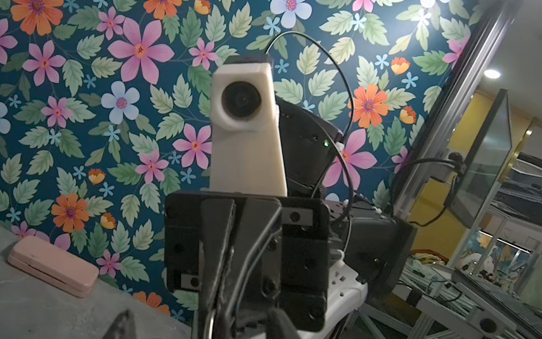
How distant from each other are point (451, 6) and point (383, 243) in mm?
536

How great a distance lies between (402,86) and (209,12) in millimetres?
448

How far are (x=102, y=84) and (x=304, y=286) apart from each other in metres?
0.631

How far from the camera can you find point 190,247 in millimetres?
199

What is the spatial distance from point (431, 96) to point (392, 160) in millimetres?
151

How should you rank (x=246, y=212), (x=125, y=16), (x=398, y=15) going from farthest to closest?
(x=398, y=15) → (x=125, y=16) → (x=246, y=212)

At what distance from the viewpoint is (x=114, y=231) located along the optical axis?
2.260 feet

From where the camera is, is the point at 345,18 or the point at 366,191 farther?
the point at 366,191

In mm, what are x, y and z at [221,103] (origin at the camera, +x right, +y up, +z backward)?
(-30, 35, -178)

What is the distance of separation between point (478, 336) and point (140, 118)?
811 millimetres

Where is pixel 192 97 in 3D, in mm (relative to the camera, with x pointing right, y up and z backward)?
(-179, 150, -674)

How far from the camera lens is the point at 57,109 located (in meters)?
0.621

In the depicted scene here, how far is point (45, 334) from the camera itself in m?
0.444

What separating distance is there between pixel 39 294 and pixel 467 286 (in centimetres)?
71.9

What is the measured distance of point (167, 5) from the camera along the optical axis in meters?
0.632

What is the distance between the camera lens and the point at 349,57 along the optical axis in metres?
0.724

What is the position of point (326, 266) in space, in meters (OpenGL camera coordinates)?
(0.030, -0.053, -0.203)

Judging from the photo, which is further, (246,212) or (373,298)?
(373,298)

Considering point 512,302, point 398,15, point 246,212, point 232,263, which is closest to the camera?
point 232,263

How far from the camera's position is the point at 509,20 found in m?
0.748

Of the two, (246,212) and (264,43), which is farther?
(264,43)

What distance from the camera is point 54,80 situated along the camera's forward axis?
2.003ft

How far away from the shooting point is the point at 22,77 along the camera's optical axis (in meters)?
0.596
